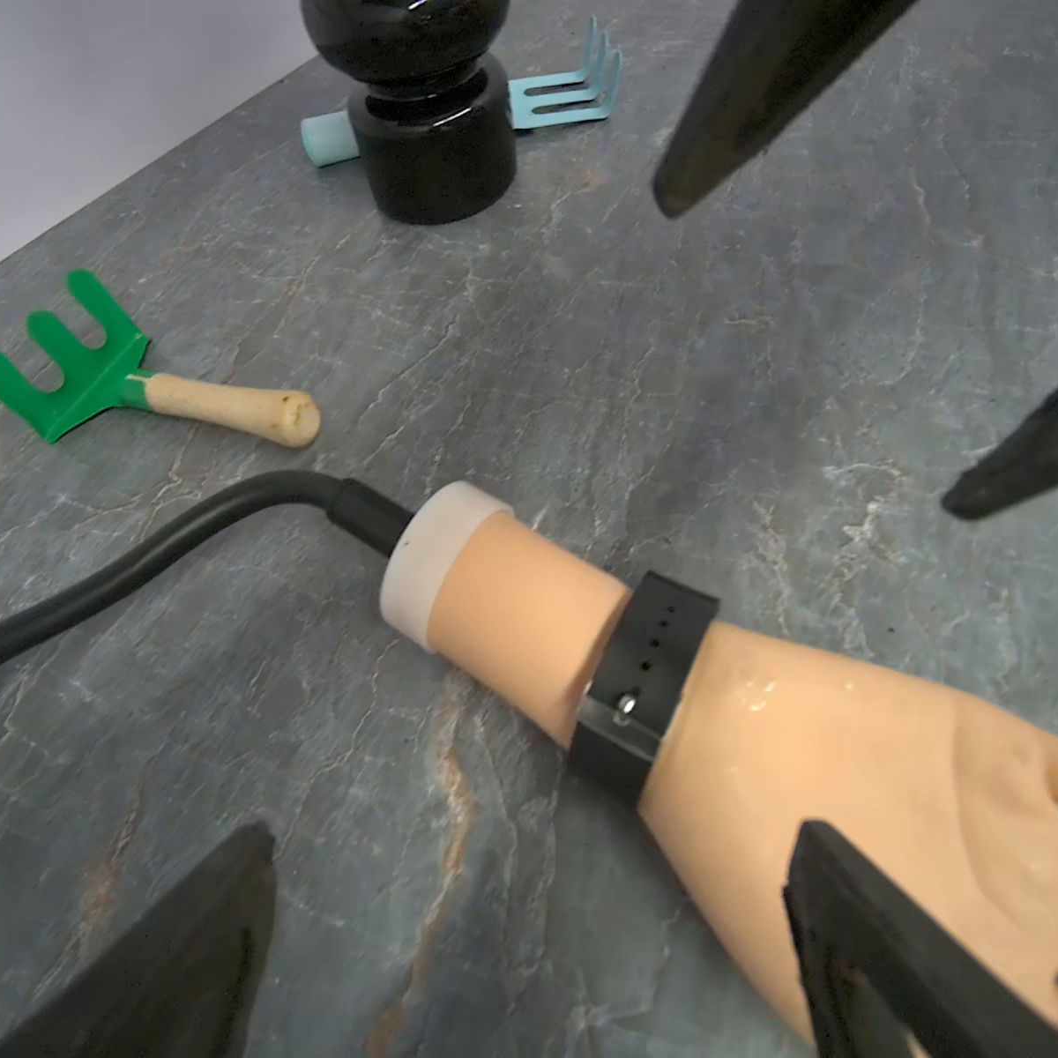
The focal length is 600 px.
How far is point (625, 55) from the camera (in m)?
0.428
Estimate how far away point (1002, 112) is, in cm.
33.7
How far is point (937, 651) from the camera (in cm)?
19.0
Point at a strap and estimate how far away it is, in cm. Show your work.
Location: (632, 696)
Edges: (595, 671), (677, 705)
Size in the image = √((677 - 595)² + (705 - 671)²) = 89 px
Actual size ≈ 2.0 cm
Distance = focal length · actual size / size in the image = 600 · 2.0 / 89 = 13.5 cm
